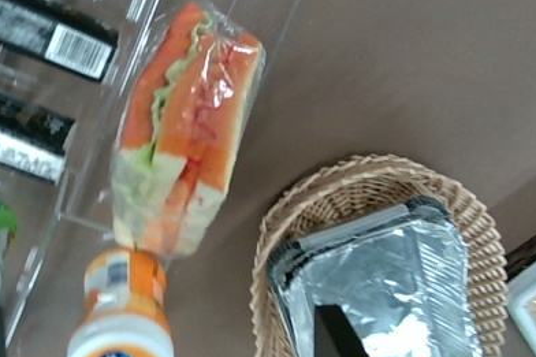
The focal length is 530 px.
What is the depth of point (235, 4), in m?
0.434
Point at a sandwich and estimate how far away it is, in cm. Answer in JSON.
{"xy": [185, 130], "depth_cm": 21.0}
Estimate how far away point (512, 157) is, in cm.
50.4
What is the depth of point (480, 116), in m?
0.486
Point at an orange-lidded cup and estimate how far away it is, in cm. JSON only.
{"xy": [119, 349], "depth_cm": 25.5}
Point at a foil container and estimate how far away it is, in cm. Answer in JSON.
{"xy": [390, 300], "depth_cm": 48.6}
